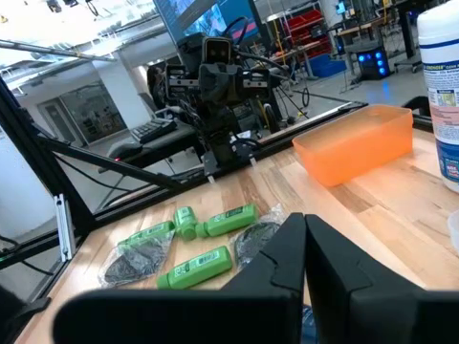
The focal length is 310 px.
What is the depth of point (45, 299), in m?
0.493
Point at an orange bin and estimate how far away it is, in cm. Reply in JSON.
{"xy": [362, 139], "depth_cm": 47.1}
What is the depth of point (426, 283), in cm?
28.4
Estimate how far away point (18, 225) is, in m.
3.543
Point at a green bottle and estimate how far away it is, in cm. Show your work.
Location: (211, 263)
Edges: (189, 261), (199, 283)
Size in pixels = sqrt((199 - 189)^2 + (283 - 261)^2) = 24 px
Physical size ≈ 3.2 cm
Distance = focal length * physical size / size in pixels = 310 * 3.2 / 24 = 41.3 cm
